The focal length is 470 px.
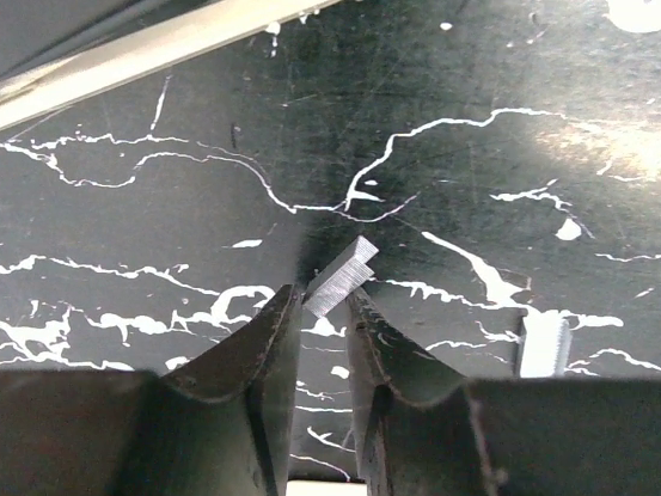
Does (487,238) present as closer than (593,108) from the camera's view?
No

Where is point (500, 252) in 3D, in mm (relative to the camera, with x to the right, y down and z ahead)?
(49, 1, 135)

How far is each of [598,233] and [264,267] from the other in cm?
9.9

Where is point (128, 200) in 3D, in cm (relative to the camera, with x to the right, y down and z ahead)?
(-6.7, -1.6, 15.3)

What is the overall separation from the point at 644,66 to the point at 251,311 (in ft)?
0.438

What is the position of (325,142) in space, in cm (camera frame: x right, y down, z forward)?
(-0.1, -2.9, 12.9)

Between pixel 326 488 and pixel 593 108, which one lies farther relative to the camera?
pixel 326 488

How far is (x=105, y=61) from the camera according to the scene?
124mm

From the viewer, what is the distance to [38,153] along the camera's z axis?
15.1cm

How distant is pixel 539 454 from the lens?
31mm

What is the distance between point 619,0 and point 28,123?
167 millimetres

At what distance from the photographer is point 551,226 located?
0.128 m

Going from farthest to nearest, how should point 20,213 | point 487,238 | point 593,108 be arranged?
point 20,213
point 487,238
point 593,108

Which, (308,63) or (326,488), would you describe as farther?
(326,488)

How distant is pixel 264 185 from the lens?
0.140m

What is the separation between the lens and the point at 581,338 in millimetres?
144

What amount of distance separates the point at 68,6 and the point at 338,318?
0.385 feet

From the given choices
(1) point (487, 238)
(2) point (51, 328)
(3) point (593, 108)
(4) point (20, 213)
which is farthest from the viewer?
(2) point (51, 328)

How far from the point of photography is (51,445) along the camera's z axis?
0.102ft

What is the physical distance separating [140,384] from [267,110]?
4.15 inches

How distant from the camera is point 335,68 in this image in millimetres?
119

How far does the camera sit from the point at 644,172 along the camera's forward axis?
116 millimetres
